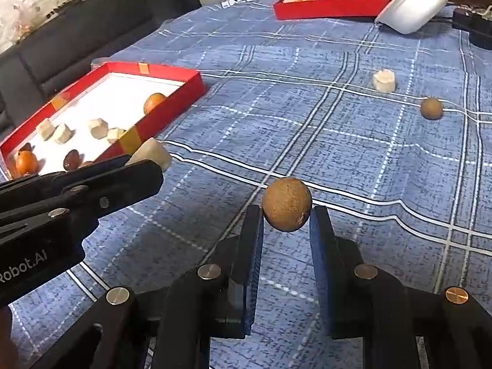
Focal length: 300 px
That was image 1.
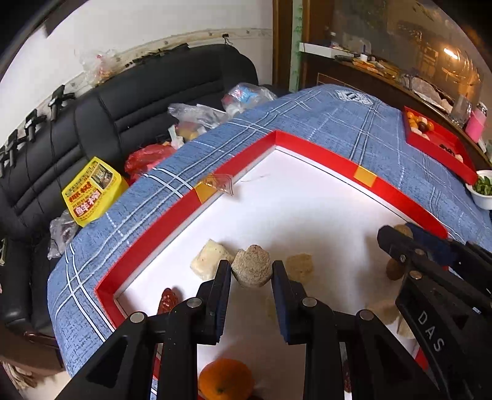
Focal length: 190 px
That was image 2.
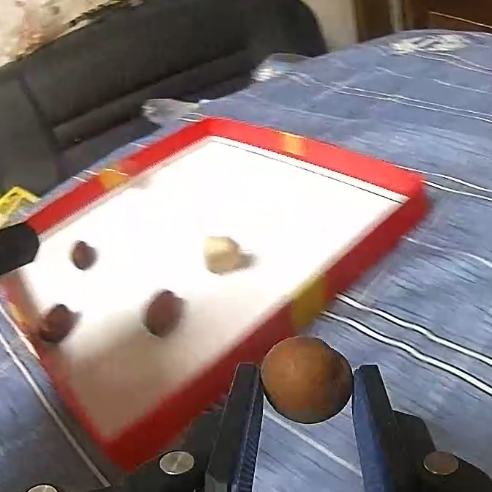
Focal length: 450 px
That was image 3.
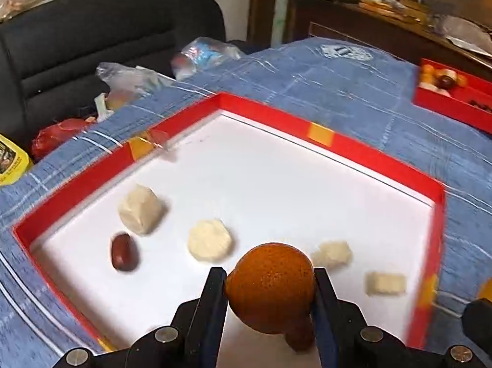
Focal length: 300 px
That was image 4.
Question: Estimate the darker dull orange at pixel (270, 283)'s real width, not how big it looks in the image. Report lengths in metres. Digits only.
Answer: 0.031

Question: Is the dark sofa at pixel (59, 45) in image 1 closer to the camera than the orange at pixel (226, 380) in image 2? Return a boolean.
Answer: false

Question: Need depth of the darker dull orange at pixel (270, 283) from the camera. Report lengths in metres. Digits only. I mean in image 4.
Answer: 0.096

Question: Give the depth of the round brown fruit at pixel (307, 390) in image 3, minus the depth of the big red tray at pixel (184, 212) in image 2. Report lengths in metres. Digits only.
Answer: -0.052

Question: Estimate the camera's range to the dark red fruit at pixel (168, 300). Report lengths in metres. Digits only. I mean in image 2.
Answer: 0.117

